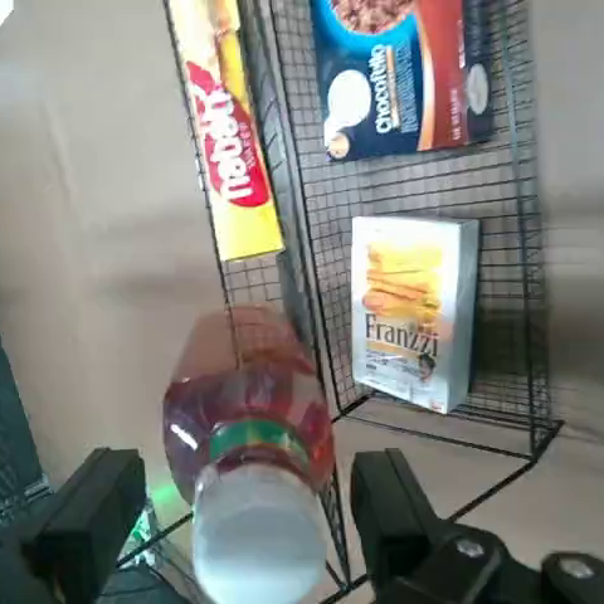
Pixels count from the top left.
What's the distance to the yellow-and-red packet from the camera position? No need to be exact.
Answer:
That's 258 millimetres.
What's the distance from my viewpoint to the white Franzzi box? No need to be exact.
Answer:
Roughly 393 millimetres from the viewpoint.
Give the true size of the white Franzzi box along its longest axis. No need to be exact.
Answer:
My estimate is 157 millimetres.
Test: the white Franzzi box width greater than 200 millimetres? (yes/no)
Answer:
No
